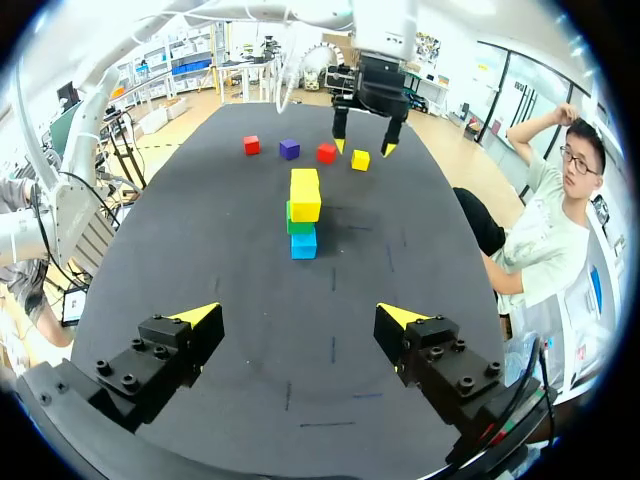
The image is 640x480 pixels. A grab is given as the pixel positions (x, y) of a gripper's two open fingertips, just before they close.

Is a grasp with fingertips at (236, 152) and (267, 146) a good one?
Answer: Yes

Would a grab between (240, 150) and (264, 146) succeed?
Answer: Yes

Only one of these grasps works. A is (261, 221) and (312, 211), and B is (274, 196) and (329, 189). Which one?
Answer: B

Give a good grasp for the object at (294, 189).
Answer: [[282, 203], [324, 204]]

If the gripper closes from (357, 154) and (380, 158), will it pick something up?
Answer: No

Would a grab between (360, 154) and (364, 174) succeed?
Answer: Yes

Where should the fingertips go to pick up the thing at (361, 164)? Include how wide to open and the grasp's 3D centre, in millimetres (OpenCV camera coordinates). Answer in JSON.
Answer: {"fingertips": [[346, 161], [371, 165]], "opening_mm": 53, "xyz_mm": [105, -144, 408]}

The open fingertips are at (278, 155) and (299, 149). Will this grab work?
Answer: Yes

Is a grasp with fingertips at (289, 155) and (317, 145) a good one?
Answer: No

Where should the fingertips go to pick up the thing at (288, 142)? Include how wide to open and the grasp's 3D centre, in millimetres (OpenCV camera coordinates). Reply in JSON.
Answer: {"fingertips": [[273, 158], [301, 146]], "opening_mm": 75, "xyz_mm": [-40, -169, 416]}

